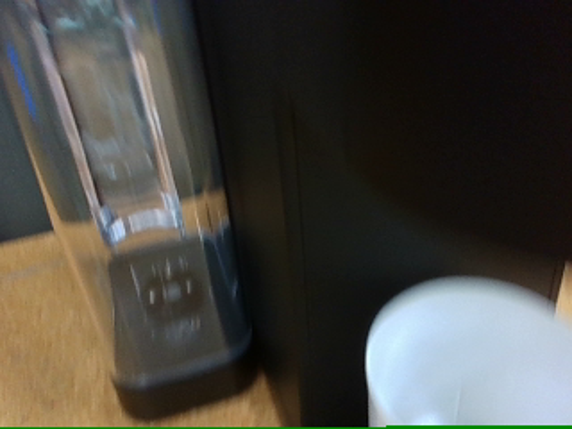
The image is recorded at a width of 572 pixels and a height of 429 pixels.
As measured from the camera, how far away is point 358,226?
0.177 meters

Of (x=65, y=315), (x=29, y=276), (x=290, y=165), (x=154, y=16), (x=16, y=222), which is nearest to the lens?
(x=290, y=165)

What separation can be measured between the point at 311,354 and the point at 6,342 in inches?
9.38

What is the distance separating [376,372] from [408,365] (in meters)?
0.029

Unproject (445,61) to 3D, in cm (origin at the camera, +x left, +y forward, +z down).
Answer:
(-2.0, 7.4, -2.1)

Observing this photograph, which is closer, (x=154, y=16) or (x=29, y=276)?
(x=154, y=16)

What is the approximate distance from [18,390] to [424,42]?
324mm

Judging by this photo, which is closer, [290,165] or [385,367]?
[290,165]

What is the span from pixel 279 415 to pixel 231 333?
49mm

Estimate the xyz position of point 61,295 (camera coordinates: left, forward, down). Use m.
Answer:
(0.162, 0.383, 0.057)

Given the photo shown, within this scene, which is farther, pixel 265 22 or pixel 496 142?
pixel 265 22

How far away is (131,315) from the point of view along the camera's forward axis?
0.259m

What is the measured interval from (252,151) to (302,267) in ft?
0.140

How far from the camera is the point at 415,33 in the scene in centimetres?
7.6

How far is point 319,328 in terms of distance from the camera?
199 millimetres

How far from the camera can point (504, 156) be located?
0.076 meters

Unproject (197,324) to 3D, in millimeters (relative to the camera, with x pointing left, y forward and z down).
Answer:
(48, 271, 55)

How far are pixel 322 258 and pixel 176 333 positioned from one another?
12.0cm

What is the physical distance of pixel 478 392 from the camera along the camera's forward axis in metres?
0.214

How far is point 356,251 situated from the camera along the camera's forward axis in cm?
18.3

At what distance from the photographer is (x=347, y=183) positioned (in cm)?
16.7

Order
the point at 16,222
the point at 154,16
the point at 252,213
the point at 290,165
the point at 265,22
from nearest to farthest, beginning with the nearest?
1. the point at 265,22
2. the point at 290,165
3. the point at 154,16
4. the point at 252,213
5. the point at 16,222

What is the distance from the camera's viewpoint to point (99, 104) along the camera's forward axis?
194mm
